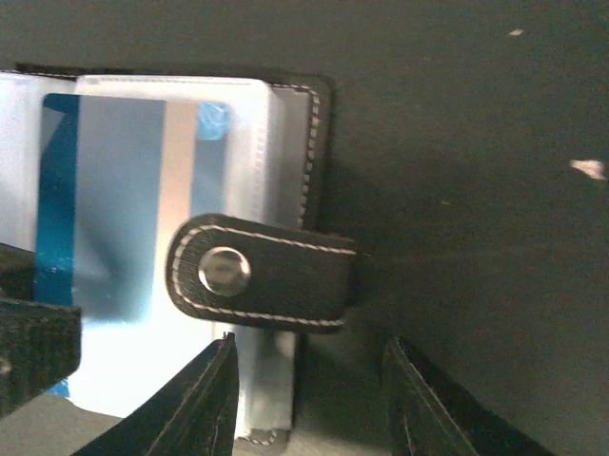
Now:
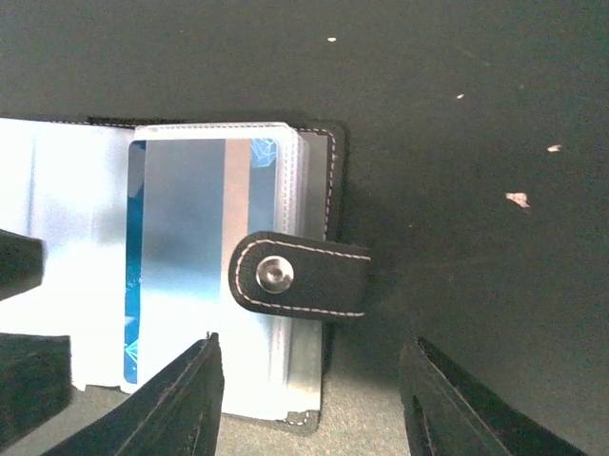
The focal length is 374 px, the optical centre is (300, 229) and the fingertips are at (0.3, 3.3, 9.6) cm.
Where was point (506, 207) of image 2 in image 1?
[569, 179]
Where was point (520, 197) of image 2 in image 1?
[592, 166]
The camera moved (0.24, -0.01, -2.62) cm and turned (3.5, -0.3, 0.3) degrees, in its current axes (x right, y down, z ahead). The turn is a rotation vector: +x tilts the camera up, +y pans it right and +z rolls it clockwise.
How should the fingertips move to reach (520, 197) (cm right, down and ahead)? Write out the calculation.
In image 1: (592, 166)
Lens distortion: small
With the camera's turn undone = (592, 166) rotated by (-3.5, 0.3, -0.3) degrees = (592, 188)
Disparity in x = 592 - 520 = 72 px
Pixels from centre = 592 - 300 = 292 px
Depth = (focal length * move right - pixels from centre * move ahead) / disparity = (374 * 0.24 - 292 * (-2.62)) / 72 = (89.76 - (-765.04)) / 72 = 854.8 / 72 = 11.9 cm
Right of the camera = (x - centre x) * depth / focal length = (520 - 300) * 11.9 / 374 = 7.0 cm
Down from the camera = (y - centre y) * depth / focal length = (197 - 229) * 11.9 / 374 = -1.0 cm
From the fingertips = (right, down, depth) - fingertips = (7.0, -1.0, 11.9) - (0.3, 3.3, 9.6) = (6.7, -4.3, 2.3) cm
Between the fingers? no
